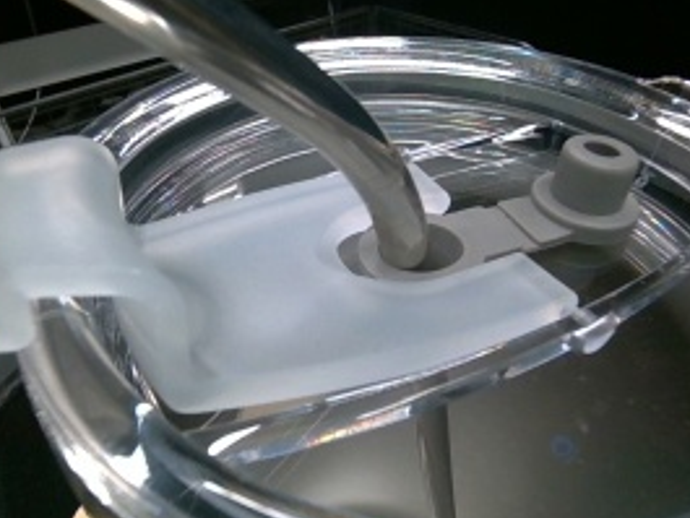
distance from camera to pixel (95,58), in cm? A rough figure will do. 194 cm
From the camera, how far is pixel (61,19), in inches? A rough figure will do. 72 in
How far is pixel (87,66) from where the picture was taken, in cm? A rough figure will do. 193 cm
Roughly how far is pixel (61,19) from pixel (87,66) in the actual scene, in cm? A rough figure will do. 16 cm
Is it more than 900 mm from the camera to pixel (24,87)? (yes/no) Yes
